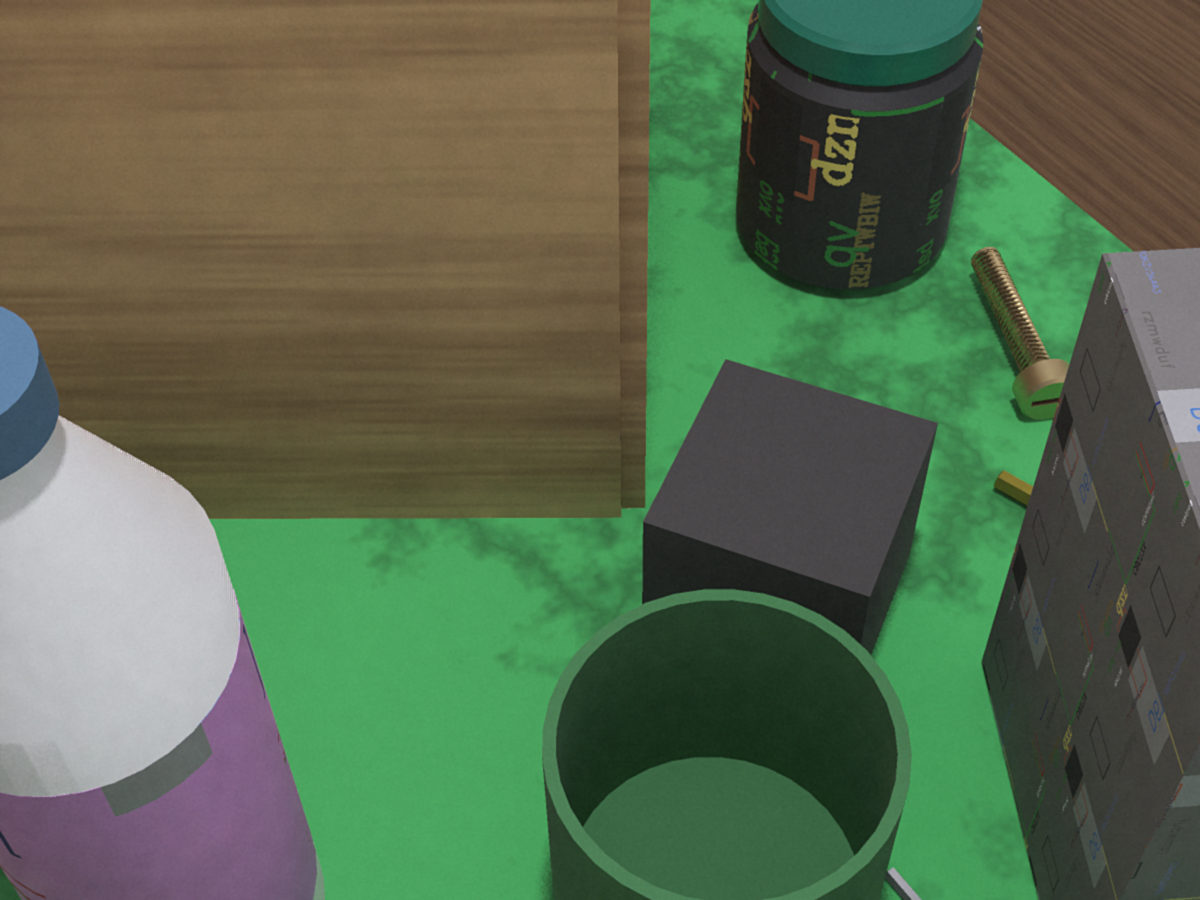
Out of the bolt at x=1020, y=338 and the block at x=790, y=499, the one further from the camera is the bolt.
From the viewpoint of this photo, the spot at x=901, y=244 is 54.7 cm away.
The spot at x=595, y=192 appears at a camera distance of 40.9 cm.
The scene depth at the spot at x=369, y=432 is 47.9 cm.
The spot at x=679, y=475 and the spot at x=1019, y=242 differ in depth, and the closer of them is the spot at x=679, y=475.
Along the camera's viewing axis, the spot at x=830, y=139 is 51.2 cm out.
The segment joining the bolt at x=1020, y=338 and the block at x=790, y=499 has a length of 13.6 cm.
The spot at x=369, y=432 and the spot at x=901, y=244 sit about 18.4 cm from each other.
